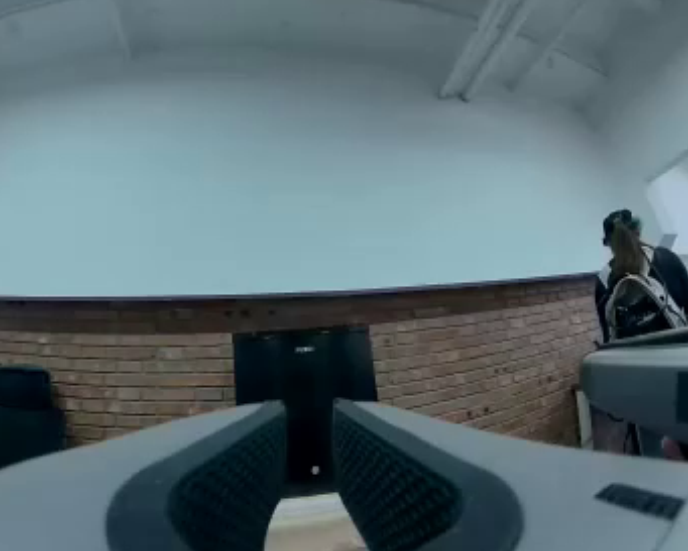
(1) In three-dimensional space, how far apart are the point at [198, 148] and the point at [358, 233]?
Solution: ~0.94 metres
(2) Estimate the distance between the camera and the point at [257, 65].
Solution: ~1.64 metres
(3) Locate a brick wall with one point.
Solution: [99, 364]
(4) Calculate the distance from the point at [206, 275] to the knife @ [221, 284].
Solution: This image doesn't seem to have a knife in it.
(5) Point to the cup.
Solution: The camera can't see the cup from here.
